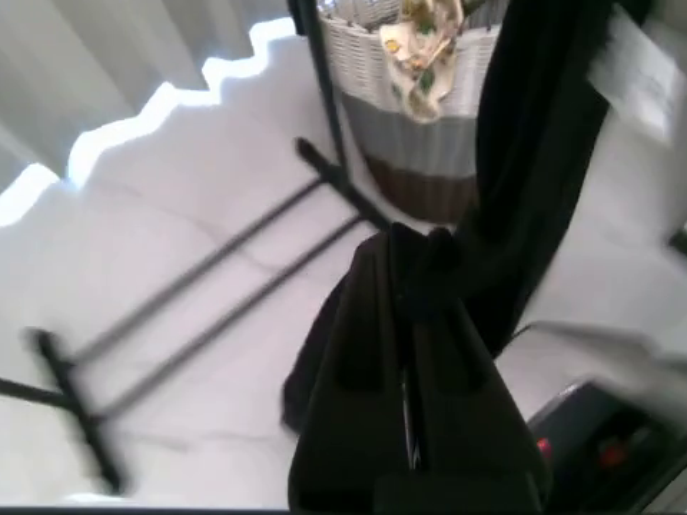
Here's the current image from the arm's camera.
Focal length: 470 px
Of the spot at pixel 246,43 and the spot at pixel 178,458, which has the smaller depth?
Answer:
The spot at pixel 178,458.
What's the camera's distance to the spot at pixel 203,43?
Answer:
125.2 centimetres.
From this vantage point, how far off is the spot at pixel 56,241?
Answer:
112.2 centimetres.
